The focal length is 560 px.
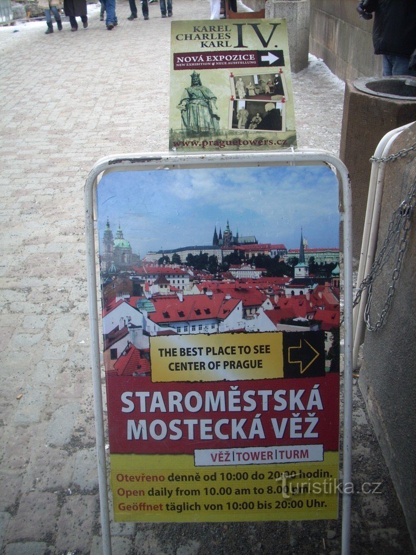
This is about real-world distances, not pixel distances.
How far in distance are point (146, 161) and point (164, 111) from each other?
7275mm

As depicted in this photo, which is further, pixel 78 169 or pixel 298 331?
pixel 78 169

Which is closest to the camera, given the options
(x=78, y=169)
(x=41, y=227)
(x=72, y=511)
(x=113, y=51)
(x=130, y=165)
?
(x=130, y=165)

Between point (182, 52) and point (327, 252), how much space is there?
1.04 m

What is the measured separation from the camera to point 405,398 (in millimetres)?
2381

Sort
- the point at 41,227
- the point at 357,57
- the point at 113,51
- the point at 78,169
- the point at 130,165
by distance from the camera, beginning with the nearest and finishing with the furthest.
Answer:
the point at 130,165, the point at 41,227, the point at 78,169, the point at 357,57, the point at 113,51

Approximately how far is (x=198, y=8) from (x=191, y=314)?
21206 millimetres

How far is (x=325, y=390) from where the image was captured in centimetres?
217

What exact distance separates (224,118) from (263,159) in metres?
0.35

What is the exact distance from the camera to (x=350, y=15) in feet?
29.3

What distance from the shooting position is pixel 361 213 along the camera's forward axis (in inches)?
172

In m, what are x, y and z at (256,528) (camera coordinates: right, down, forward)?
(0.22, 1.12, 2.51)

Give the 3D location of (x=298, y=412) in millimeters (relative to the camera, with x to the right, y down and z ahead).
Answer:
(354, 525, 2188)

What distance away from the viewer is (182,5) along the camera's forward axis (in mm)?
22672

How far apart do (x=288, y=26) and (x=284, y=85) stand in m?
9.11

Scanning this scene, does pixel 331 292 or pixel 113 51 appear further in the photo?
pixel 113 51

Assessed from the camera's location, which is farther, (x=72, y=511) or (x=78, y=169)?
(x=78, y=169)

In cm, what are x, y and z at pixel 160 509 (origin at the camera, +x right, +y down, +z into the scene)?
(-19, 93, 224)

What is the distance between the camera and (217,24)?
7.79ft

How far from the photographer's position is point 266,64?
2.31 m

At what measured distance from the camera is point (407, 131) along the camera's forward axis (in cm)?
275

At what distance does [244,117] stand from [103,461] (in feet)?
4.94

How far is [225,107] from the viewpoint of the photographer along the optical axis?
229 centimetres
